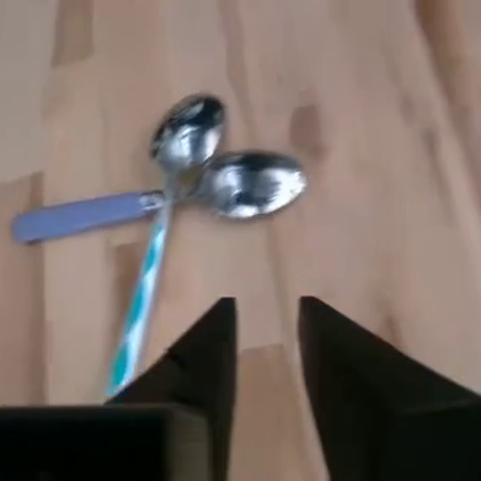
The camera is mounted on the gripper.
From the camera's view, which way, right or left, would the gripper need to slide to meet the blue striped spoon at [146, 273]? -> left
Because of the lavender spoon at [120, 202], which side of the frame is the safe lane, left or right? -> right
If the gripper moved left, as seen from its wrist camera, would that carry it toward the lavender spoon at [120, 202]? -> yes
